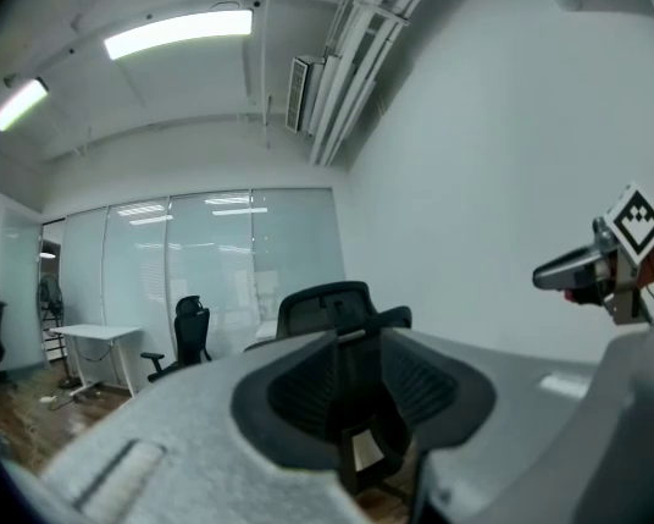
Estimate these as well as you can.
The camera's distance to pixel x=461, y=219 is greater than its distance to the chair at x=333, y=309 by 1.5 feet.
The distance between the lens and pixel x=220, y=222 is 6.7 feet.
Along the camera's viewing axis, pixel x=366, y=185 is 6.6 feet out.
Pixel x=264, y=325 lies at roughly 5.8 feet from the camera.
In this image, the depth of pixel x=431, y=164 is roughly 3.4 feet.
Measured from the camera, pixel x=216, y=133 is 6.8 feet away.
